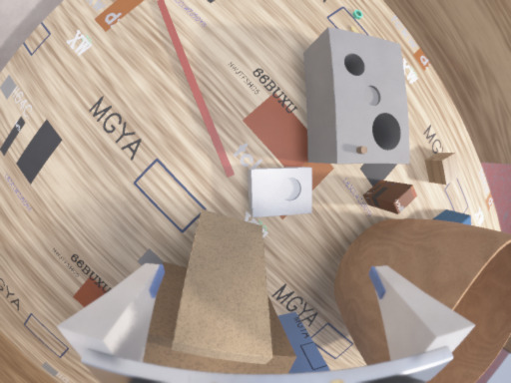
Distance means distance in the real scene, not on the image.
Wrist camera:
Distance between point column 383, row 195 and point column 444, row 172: 0.122 metres
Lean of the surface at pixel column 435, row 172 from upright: 0°
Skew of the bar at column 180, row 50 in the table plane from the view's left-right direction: 68°
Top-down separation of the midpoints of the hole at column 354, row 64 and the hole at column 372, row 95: 0.035 metres
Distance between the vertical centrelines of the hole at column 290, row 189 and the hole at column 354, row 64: 0.138 metres
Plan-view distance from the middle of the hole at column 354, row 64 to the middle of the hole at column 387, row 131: 0.075 metres
